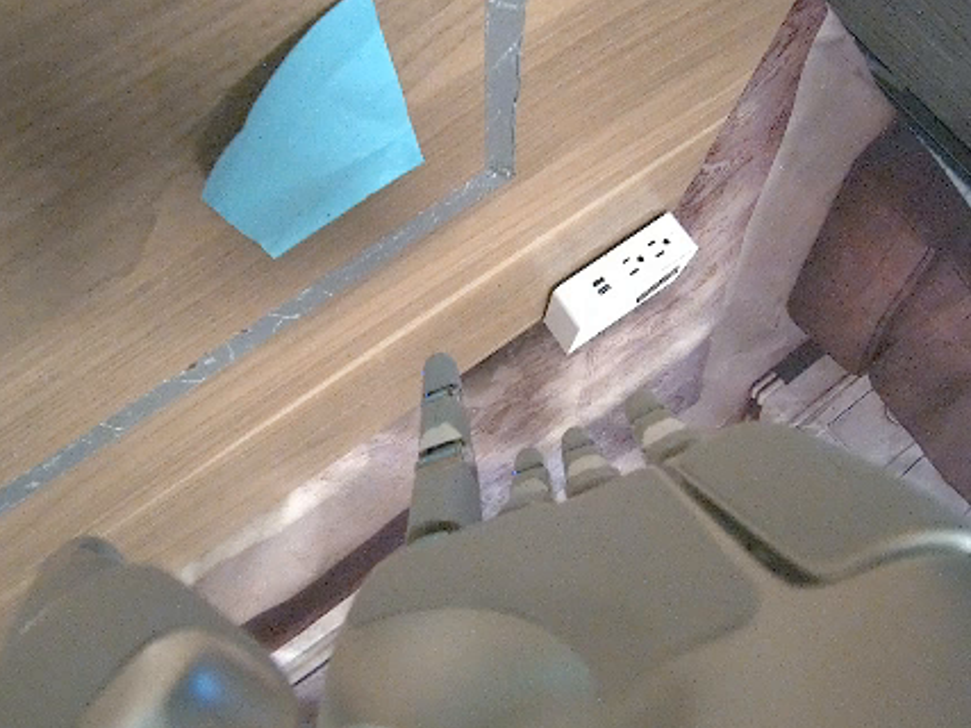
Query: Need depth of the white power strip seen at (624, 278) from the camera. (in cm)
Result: 49.0 centimetres.
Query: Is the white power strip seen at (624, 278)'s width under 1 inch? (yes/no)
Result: No.
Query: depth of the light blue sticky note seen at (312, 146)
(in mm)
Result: 182 millimetres.
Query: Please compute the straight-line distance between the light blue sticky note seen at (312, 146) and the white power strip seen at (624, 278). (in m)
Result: 0.371 metres.
